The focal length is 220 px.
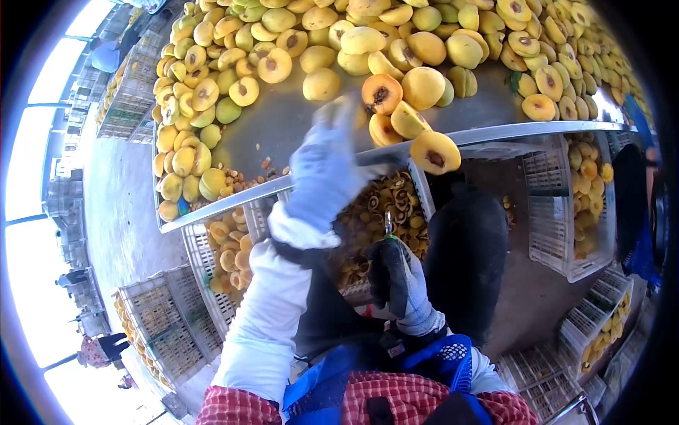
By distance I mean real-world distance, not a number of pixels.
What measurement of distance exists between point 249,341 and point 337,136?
272 mm

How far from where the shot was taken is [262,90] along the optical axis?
15.93 inches

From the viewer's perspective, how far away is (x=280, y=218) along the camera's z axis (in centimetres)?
22.6

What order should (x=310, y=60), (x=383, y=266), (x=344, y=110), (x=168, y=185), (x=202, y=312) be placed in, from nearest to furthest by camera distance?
(x=344, y=110) → (x=383, y=266) → (x=310, y=60) → (x=168, y=185) → (x=202, y=312)

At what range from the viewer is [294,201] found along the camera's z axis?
0.248 m

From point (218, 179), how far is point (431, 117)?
1.436 feet

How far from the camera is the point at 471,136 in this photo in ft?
0.866

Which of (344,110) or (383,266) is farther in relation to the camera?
(383,266)

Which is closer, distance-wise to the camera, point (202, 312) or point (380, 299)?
point (380, 299)

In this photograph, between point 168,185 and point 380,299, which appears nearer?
point 380,299

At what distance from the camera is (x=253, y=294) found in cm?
25.0

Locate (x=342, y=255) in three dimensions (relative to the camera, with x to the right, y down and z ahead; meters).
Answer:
(0.016, 0.104, 0.630)

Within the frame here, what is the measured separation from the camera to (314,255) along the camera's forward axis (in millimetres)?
628

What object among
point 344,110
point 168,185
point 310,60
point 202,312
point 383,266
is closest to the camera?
point 344,110

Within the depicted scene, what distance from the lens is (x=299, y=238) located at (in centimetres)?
22.1

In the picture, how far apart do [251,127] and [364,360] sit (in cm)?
49.9

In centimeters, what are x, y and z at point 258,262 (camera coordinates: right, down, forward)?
(-9.5, 5.1, 24.6)

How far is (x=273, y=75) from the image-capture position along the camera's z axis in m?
0.358

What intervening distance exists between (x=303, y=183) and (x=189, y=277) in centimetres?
100.6

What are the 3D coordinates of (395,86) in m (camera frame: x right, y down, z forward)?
(0.090, -0.208, 0.282)

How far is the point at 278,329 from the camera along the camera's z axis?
0.800 ft

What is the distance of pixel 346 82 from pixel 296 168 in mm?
237

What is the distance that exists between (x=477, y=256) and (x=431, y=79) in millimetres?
268
